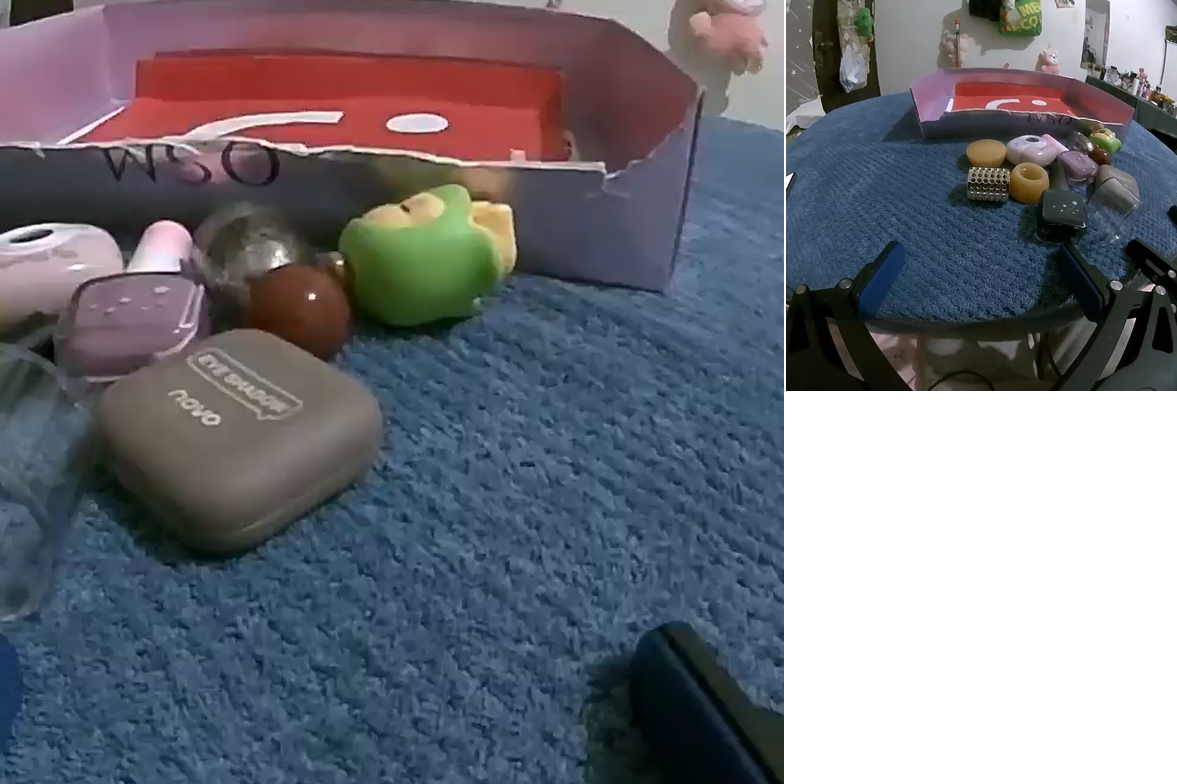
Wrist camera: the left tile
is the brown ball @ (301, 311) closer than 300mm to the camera yes
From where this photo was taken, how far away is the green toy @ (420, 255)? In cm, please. 18.5
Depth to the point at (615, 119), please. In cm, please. 32.8
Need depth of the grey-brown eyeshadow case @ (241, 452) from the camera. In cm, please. 12.8
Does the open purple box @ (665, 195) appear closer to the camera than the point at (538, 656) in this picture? no
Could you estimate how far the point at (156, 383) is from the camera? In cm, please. 14.3
